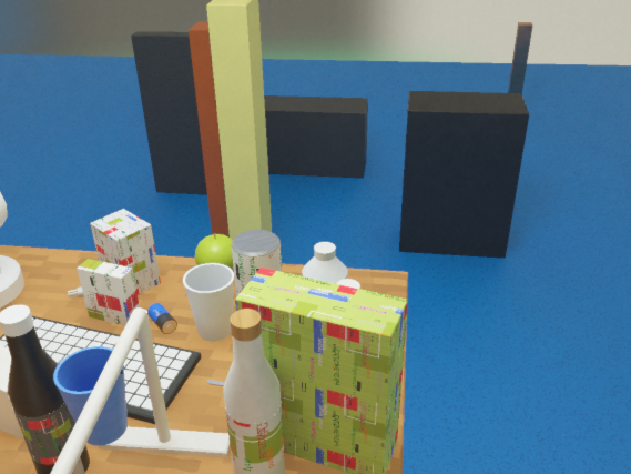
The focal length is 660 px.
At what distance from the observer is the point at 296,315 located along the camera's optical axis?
667mm

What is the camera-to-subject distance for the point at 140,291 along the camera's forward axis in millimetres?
1061

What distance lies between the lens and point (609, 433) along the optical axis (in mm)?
2007

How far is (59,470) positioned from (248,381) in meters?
0.204

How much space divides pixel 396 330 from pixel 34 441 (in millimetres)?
413

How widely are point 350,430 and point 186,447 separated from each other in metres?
0.206

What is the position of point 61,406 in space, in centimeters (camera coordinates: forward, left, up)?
(70.2, 27.5, -18.4)

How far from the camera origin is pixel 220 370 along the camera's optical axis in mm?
911

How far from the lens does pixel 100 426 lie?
65.3 centimetres

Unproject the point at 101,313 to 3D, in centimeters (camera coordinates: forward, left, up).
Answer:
(99.8, 32.9, -11.8)

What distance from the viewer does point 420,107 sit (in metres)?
2.549

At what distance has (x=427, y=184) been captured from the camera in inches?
105.47

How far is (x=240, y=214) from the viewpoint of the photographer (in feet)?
8.048

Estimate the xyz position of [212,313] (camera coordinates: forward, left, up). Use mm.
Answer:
(928, 147, -109)

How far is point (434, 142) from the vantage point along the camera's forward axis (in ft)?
8.464

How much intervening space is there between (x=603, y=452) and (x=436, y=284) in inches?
35.91

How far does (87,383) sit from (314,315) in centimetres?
25.3
